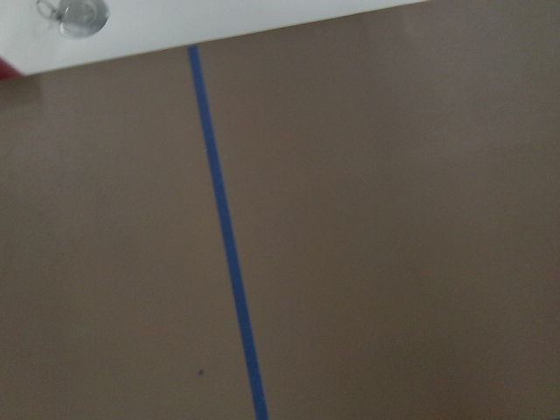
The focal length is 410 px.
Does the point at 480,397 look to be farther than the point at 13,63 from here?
No

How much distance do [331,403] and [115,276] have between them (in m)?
0.216

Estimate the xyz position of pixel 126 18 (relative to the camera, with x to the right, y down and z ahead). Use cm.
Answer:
(-15.3, -19.2, 40.3)

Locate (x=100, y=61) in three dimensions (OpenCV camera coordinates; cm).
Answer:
(-17.4, -14.5, 39.2)

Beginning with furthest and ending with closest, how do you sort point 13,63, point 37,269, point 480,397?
point 13,63, point 37,269, point 480,397

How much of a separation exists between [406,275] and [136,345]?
241 mm

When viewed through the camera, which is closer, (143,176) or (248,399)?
(248,399)

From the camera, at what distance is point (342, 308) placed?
0.350m

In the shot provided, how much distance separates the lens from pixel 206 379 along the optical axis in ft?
1.131

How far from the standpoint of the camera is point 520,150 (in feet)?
1.202

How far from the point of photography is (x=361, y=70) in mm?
382

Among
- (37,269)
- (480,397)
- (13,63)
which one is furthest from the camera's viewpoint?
(13,63)

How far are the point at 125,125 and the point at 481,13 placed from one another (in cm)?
35.7

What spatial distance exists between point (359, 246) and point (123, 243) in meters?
0.209

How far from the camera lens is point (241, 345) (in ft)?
1.141

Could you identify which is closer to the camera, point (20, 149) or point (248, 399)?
point (248, 399)

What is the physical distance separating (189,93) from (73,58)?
0.124 metres

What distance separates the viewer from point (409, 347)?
0.344 m

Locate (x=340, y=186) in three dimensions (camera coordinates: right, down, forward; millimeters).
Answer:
(55, -22, 366)

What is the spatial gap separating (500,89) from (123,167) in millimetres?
357

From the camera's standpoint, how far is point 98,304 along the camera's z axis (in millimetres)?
356

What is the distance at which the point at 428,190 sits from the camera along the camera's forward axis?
0.363 m

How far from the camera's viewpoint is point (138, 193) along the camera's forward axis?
1.213 ft
